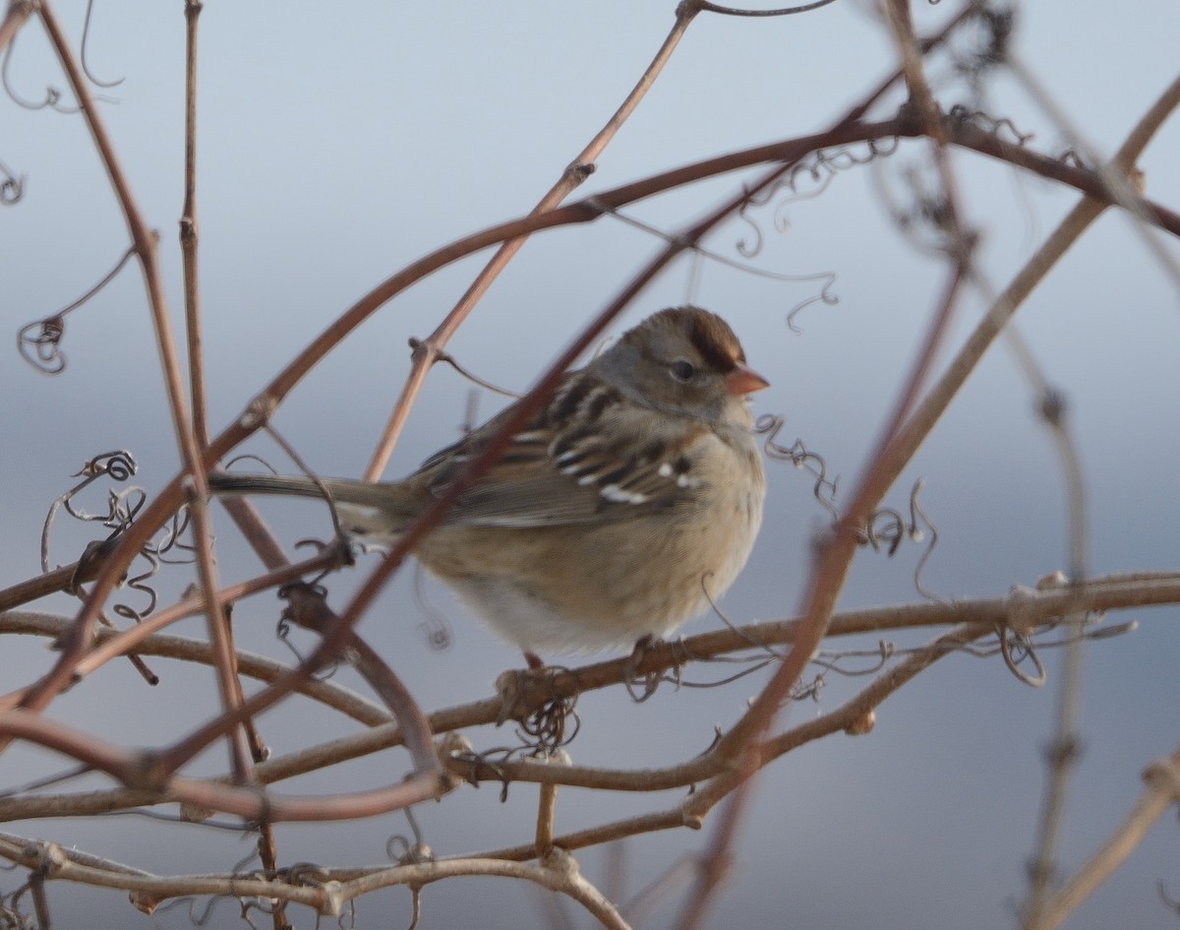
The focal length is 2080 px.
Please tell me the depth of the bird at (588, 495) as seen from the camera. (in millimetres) It's roughly 500 millimetres from the lens.
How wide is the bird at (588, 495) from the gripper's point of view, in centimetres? 6 centimetres
